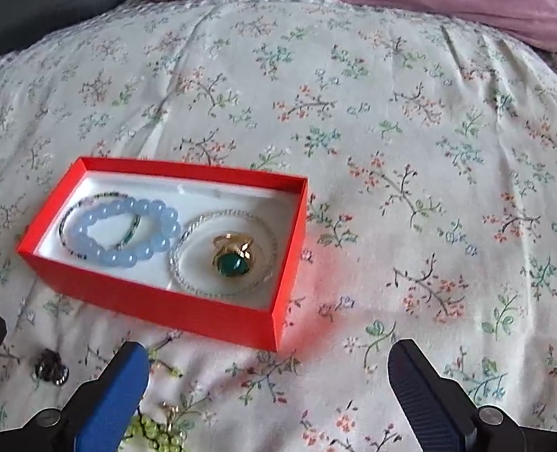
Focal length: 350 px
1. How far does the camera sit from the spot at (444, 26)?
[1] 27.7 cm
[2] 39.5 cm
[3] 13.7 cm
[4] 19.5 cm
[2]
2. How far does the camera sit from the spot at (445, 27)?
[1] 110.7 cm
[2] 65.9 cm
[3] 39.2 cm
[3]
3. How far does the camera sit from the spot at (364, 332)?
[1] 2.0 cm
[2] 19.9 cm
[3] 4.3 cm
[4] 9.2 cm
[2]
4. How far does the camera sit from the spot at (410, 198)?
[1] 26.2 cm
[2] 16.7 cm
[1]
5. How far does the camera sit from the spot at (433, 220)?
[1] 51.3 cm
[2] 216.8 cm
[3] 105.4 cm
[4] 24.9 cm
[4]
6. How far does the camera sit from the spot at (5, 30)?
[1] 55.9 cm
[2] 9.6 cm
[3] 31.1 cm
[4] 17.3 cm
[1]
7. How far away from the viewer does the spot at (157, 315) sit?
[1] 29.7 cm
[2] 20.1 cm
[2]
